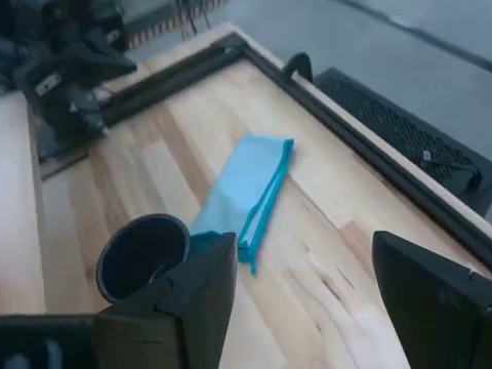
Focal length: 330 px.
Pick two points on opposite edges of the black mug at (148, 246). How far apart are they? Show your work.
Real size: about 10.0 cm
Edges: (97, 279), (184, 225)
Size in the image = sqrt((184 - 97)^2 + (279 - 225)^2) = 102 px
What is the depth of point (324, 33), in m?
2.352
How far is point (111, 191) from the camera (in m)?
0.531
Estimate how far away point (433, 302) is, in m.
0.073
